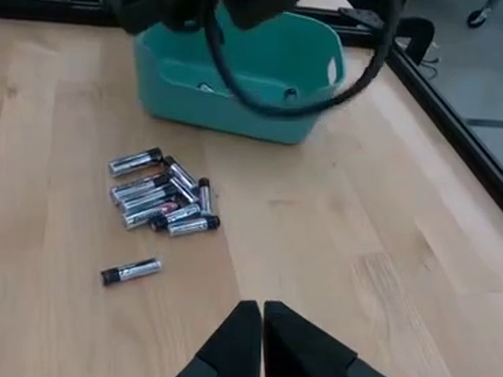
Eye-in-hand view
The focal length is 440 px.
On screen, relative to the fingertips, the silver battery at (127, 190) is higher.
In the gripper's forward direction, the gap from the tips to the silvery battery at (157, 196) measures 260 mm.
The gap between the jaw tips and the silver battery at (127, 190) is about 276 mm.
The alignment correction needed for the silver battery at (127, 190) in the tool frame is 88 mm to the left and 34 mm down.
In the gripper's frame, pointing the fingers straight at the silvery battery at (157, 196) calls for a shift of 63 mm to the left and 39 mm down.
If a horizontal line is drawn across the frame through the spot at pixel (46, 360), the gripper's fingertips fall above it.
